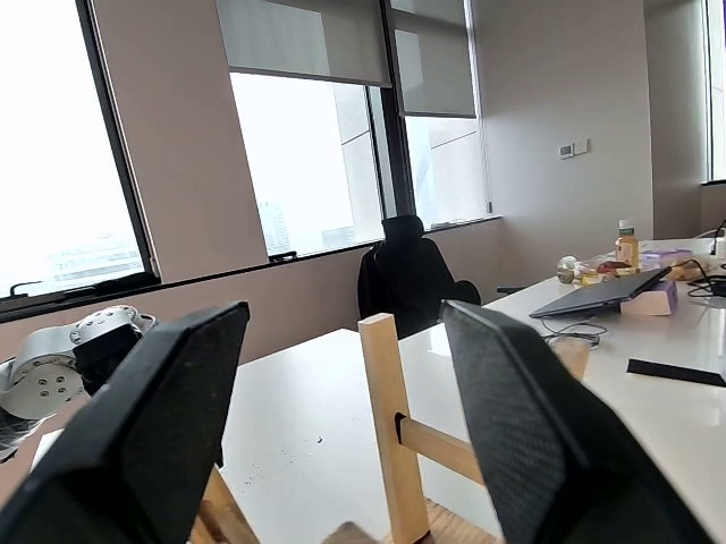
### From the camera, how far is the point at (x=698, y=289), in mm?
907 millimetres, roughly.

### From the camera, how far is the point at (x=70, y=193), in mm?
1345 millimetres, roughly.

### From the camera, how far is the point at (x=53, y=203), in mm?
1318 millimetres, roughly.

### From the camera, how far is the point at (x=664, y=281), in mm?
850 millimetres, roughly.

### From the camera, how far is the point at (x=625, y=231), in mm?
1130 millimetres, roughly.

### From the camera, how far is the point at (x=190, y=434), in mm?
72 millimetres, roughly.

